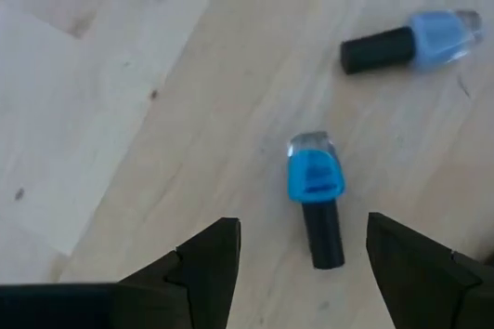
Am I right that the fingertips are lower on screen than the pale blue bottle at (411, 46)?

Yes.

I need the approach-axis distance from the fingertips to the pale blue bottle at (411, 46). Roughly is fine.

53mm.

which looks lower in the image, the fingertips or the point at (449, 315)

The point at (449, 315).

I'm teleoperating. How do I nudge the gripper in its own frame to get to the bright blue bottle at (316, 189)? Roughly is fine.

Right: 9mm / up: 0mm / forward: 30mm.

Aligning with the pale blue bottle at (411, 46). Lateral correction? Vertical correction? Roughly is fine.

Right: 53mm / up: 62mm.

